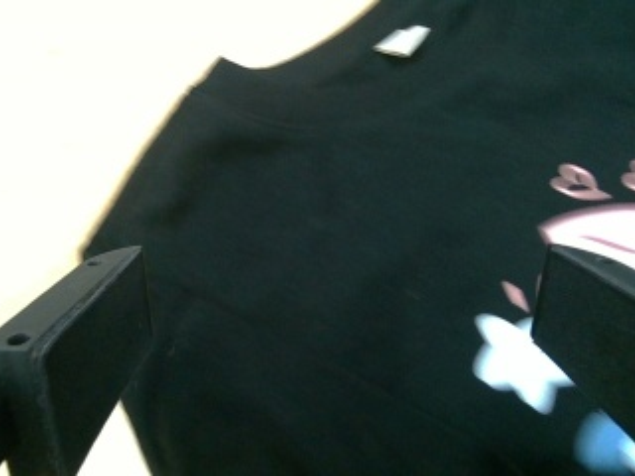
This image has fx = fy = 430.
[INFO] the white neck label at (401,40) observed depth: 18.3cm
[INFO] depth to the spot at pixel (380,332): 13.5cm
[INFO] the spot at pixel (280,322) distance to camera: 13.7cm
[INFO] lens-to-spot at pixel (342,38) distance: 18.6cm
